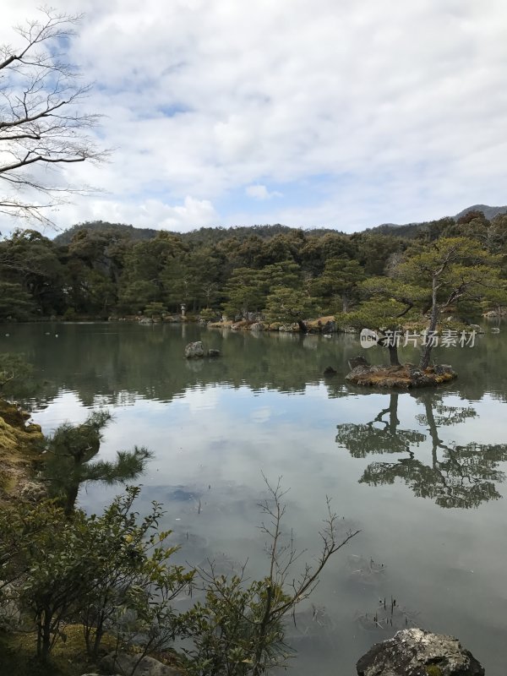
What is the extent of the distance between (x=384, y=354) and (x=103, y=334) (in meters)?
18.4

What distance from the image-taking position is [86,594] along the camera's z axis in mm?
2357

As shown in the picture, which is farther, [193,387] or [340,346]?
[340,346]

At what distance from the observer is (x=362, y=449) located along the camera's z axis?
26.3 feet

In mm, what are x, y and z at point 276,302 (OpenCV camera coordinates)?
(1619, -2443, 32031)

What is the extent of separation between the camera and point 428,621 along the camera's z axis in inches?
141

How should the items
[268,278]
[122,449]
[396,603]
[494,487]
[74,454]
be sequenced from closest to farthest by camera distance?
[396,603] < [74,454] < [494,487] < [122,449] < [268,278]

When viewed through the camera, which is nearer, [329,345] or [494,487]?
[494,487]

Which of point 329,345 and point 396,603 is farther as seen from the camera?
point 329,345

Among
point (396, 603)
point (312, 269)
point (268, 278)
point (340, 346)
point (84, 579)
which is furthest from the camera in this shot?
point (312, 269)

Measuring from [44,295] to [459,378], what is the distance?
41.3 m

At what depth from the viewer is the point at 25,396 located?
7941mm

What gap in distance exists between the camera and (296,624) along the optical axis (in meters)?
3.62

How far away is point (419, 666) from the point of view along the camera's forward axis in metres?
2.72

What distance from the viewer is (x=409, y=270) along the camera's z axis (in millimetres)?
14445

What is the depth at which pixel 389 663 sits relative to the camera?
9.28ft

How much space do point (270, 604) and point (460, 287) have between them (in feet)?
45.4

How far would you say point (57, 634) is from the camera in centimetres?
279

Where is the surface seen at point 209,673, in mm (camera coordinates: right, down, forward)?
(-239, 1843, 2529)

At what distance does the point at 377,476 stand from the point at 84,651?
16.2 ft

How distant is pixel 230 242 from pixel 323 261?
40.0 ft

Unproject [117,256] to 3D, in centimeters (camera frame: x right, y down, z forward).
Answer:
(-1524, -916, 5169)

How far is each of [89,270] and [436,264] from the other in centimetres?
4046
